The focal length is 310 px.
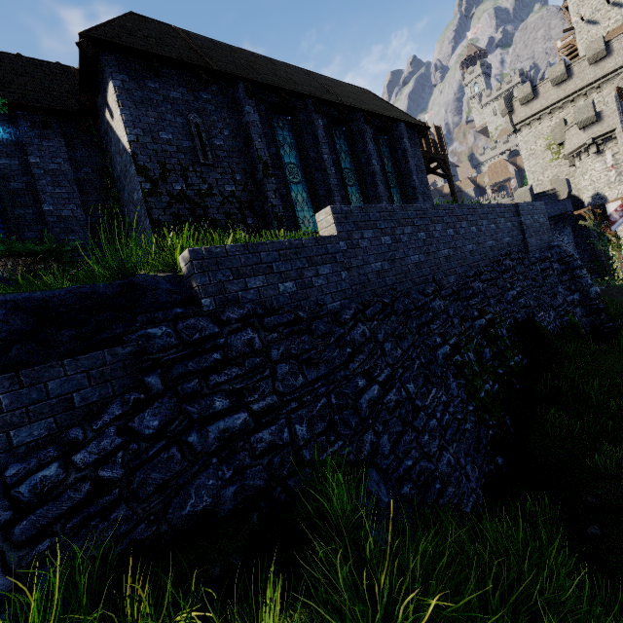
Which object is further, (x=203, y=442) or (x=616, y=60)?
(x=616, y=60)

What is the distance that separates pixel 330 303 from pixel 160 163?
6870 mm

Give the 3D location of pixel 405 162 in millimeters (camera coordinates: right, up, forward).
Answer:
(4830, 7682, 16016)

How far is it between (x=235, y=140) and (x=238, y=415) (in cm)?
959

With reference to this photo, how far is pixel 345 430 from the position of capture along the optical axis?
521 cm

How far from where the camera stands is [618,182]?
29.1m

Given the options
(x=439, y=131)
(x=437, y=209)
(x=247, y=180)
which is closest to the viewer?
(x=437, y=209)

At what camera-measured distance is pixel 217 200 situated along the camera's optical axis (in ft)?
32.1

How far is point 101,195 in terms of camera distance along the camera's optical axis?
34.6 ft

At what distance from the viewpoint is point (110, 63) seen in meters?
8.47

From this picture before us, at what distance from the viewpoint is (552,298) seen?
1219cm

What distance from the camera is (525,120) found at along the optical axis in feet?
117

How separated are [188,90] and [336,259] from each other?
26.5 ft

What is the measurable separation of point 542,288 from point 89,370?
47.2 ft

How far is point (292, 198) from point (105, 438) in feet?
33.1

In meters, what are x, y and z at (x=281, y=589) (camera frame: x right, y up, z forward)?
(-0.27, -2.55, 2.86)

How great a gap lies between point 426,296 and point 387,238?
1812mm

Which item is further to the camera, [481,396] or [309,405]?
[481,396]

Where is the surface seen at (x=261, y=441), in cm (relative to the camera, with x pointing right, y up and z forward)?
(-70, -180, 432)

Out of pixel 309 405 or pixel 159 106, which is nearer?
pixel 309 405

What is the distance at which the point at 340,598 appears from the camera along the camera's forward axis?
237 centimetres

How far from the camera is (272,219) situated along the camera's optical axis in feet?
34.7

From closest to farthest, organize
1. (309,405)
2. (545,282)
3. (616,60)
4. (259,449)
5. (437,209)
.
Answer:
(259,449) → (309,405) → (437,209) → (545,282) → (616,60)
